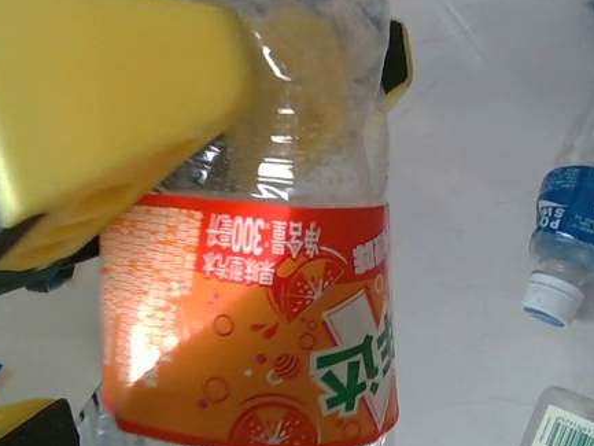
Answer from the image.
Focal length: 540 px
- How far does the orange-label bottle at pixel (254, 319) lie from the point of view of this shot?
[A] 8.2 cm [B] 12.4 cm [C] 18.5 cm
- A
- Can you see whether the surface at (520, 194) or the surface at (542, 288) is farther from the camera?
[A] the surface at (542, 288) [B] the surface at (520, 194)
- B
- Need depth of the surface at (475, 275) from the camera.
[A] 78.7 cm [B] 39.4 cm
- B
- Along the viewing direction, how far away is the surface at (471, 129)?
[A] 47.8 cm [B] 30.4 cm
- A
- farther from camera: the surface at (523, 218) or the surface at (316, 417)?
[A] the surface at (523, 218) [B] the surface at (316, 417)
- A
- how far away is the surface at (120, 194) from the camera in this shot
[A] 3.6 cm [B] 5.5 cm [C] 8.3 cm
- C
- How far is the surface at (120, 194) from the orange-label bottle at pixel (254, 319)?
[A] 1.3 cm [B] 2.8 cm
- B
